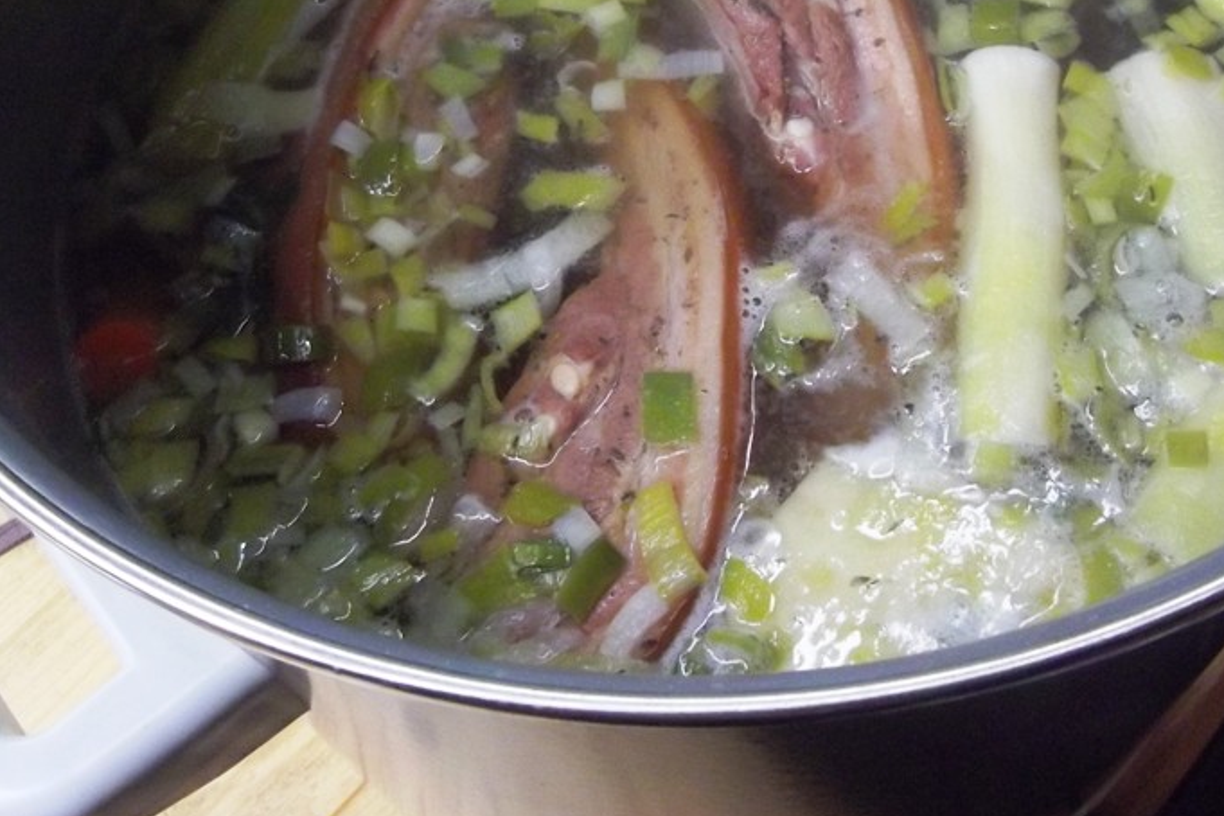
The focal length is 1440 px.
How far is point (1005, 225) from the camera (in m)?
0.303
